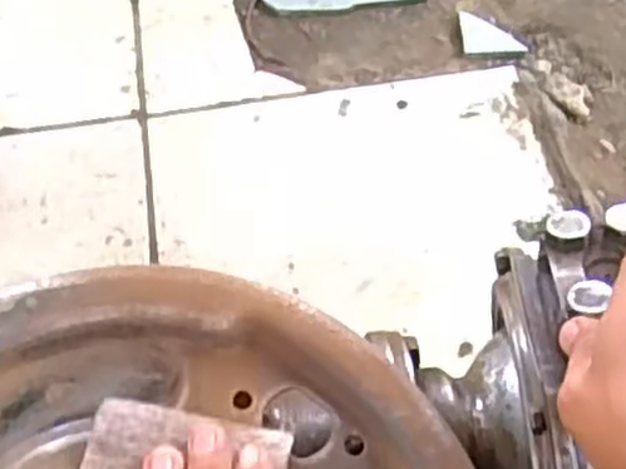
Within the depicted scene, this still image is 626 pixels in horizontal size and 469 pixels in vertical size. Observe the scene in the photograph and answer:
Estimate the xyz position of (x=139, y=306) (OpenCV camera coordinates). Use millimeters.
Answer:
(-75, 31, 389)

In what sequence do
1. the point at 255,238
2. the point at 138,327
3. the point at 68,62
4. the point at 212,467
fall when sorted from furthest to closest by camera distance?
1. the point at 68,62
2. the point at 255,238
3. the point at 138,327
4. the point at 212,467

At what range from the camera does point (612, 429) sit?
0.860 ft

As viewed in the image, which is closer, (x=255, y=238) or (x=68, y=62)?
(x=255, y=238)

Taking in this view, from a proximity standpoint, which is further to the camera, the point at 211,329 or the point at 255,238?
the point at 255,238

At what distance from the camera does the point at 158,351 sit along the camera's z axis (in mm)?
396

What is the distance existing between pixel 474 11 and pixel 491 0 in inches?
1.05

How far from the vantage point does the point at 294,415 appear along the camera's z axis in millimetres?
416

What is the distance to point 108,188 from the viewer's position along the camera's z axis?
87.2 centimetres

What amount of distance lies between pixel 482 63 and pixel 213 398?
2.154ft

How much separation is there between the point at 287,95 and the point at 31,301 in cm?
57.4

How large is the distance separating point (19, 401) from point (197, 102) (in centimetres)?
57.5

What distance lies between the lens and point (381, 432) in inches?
14.70

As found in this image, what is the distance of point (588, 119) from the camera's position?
2.974 ft

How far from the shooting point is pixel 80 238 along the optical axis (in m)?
0.842

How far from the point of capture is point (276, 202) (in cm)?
86.9

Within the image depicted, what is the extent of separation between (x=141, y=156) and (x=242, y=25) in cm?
19.4

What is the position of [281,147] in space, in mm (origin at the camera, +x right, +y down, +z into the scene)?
(-32, -88, 896)

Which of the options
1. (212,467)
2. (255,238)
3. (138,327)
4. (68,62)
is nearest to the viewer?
(212,467)

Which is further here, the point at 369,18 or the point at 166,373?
the point at 369,18

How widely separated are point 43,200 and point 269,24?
308mm

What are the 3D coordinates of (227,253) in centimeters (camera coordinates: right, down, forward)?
(-8.0, 1.8, 84.1)

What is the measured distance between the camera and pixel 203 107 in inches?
36.22
